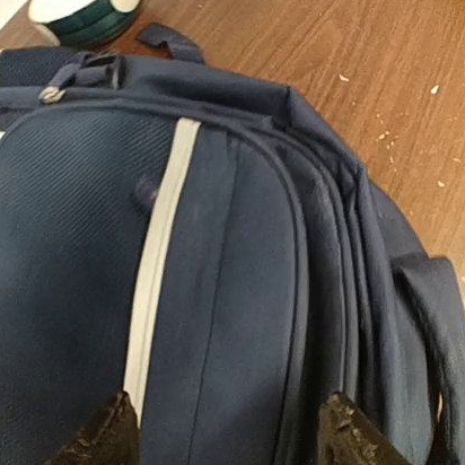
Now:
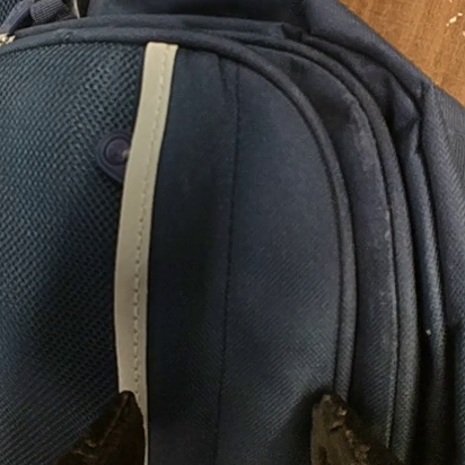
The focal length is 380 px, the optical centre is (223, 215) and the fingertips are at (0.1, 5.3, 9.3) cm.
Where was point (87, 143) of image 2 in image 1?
[127, 182]
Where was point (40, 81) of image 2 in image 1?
[95, 132]
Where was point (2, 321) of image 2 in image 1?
[37, 307]
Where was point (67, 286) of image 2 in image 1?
[96, 282]
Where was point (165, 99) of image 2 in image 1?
[188, 158]
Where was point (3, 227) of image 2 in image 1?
[52, 235]
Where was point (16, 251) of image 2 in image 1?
[59, 253]
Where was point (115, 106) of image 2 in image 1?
[152, 159]
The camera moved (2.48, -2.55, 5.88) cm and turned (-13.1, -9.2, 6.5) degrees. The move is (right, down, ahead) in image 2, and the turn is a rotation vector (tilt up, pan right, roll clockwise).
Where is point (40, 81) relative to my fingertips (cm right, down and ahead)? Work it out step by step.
In image 1: (95, 132)
Lens distortion: too large to triangulate
Estimated depth ≈ 11.4 cm
Right of the camera ≈ -6.3 cm
Down from the camera ≈ -4.6 cm
Offset = (right, down, depth) − fingertips = (-6.3, -4.6, 11.4) − (0.1, 5.3, 9.3) = (-6.4, -9.9, 2.1) cm
Is that point where the fingertips would close? no
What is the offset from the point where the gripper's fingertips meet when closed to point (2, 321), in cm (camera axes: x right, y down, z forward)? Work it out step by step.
In image 1: (37, 307)
Lens distortion: too large to triangulate
Estimated depth ≈ 11.0 cm
Right of the camera ≈ -7.4 cm
Down from the camera ≈ 3.5 cm
Offset = (right, down, depth) − fingertips = (-7.4, 3.5, 11.0) − (0.1, 5.3, 9.3) = (-7.5, -1.8, 1.7) cm
Is that point where the fingertips would close? no
